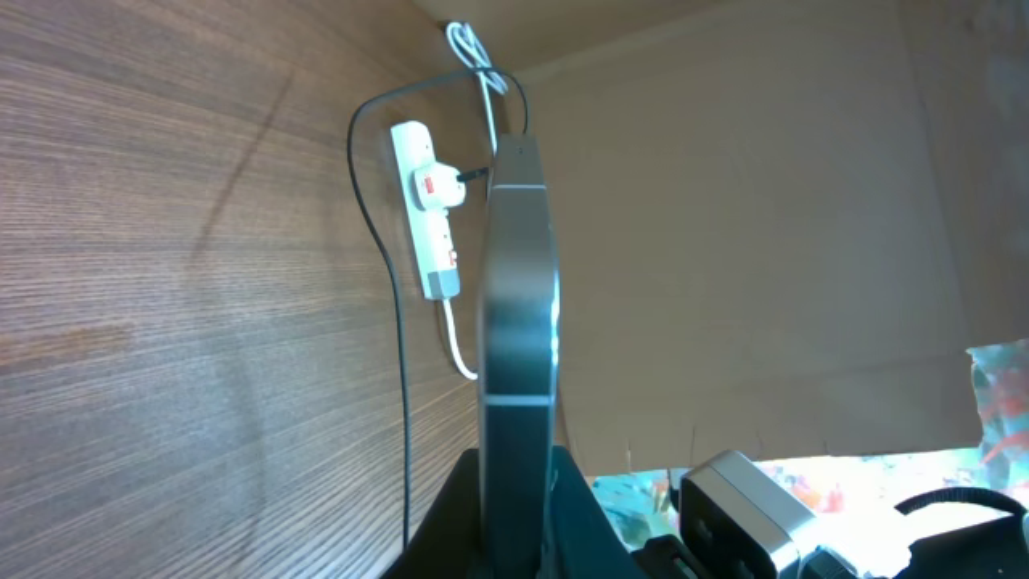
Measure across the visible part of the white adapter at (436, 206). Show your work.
Actual size: about 20.1 cm
Opposite edges: (420, 122), (454, 294)
Size in the image = sqrt((454 - 420)^2 + (294 - 122)^2) = 175 px
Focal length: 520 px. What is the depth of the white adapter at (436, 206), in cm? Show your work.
Depth = focal length * actual size / size in the image = 520 * 20.1 / 175 = 59.7 cm
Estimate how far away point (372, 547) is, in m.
0.446
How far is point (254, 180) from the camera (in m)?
0.393
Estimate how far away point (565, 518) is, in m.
0.067
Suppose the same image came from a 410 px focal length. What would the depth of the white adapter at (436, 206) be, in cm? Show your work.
Depth = focal length * actual size / size in the image = 410 * 20.1 / 175 = 47.1 cm
